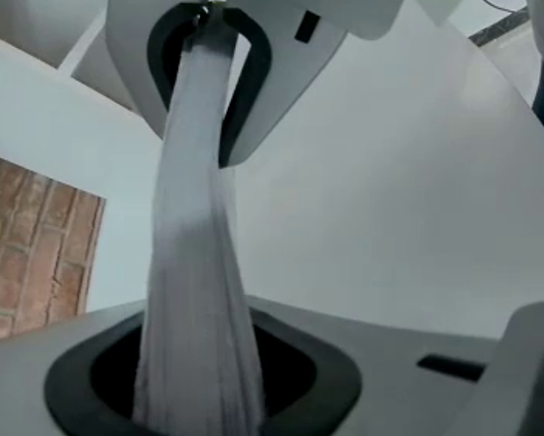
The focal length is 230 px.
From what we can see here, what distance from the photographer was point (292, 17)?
0.218 feet

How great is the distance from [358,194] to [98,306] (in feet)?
1.32

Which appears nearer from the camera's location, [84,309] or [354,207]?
[354,207]

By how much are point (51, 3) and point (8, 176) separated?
1.156 ft

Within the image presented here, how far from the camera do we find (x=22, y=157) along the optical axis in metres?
0.23

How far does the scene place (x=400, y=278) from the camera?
0.605 ft

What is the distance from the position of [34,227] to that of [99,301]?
20.0 centimetres

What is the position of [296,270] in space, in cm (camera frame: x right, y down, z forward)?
(2.4, 4.9, 22.6)

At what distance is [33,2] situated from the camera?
16.8 cm

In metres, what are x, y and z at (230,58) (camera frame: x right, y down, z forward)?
(-0.015, -0.073, 0.092)

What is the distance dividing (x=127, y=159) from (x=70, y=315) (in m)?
0.33

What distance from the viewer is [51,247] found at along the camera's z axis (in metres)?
0.32

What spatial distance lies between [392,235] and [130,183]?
0.37 m

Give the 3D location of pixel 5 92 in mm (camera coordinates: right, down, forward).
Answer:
(-280, -134, 124)

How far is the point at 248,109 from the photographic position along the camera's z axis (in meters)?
0.10

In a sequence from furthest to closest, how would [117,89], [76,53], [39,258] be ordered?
[117,89]
[39,258]
[76,53]

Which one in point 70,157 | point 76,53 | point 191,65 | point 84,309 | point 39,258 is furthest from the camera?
point 84,309

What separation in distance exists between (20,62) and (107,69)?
0.32 m

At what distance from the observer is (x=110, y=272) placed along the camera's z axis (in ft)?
1.10

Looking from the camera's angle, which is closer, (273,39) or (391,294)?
(273,39)

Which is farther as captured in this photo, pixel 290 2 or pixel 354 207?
pixel 354 207

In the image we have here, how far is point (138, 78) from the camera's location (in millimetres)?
83

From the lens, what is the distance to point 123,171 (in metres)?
0.31
